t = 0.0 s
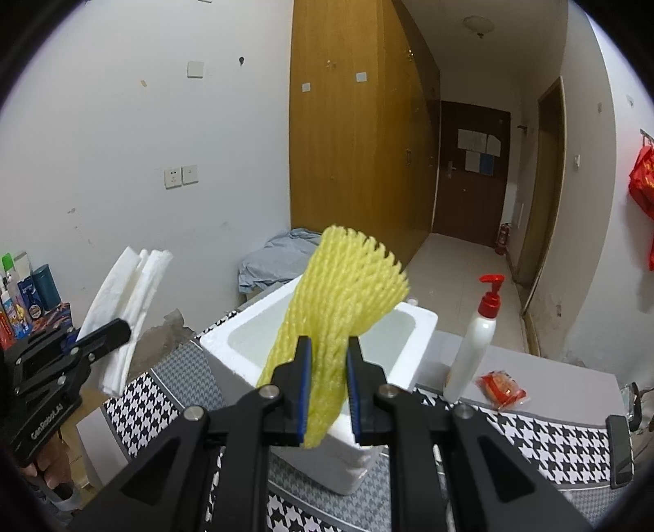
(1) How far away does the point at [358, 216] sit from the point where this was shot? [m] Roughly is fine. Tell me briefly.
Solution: The camera is 1.4m from the point at [358, 216].
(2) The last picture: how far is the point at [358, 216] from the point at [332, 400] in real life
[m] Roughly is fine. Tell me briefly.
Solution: Close to 1.4m.
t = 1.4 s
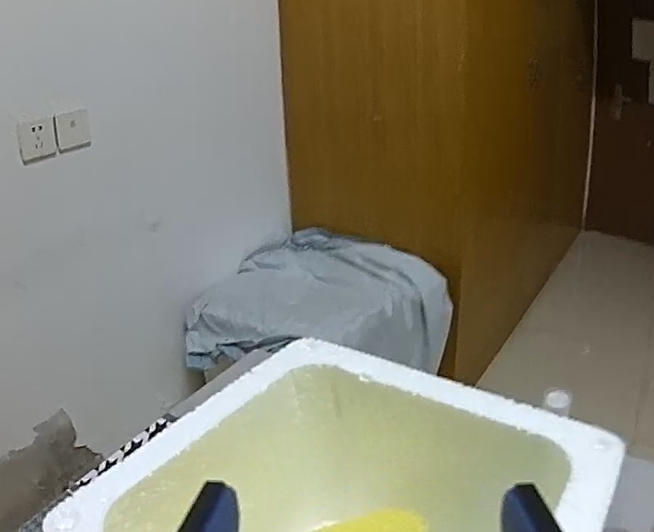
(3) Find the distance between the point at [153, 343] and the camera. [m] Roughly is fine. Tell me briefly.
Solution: Looks like 1.3m.
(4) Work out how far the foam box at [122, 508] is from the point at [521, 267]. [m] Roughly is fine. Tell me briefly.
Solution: ~2.0m
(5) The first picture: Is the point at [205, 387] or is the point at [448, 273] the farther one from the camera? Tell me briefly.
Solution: The point at [448, 273] is deeper.
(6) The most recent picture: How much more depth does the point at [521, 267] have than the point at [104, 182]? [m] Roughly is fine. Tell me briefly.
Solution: Roughly 0.9m.
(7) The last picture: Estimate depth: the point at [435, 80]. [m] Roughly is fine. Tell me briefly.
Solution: Around 1.2m.
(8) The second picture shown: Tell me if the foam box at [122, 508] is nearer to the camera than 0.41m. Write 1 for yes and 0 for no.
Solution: 1
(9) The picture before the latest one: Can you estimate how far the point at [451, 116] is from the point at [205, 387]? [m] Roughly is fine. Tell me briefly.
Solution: Best guess: 3.9m.
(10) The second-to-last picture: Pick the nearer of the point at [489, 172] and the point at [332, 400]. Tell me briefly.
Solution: Should be the point at [332, 400].
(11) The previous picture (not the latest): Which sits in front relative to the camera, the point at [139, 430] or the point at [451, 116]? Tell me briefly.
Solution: Going with the point at [139, 430].
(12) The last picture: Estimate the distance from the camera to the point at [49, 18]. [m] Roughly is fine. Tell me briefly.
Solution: 0.9m from the camera.
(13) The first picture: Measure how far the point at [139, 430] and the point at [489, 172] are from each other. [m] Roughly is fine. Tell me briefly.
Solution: Straight line: 3.9m.
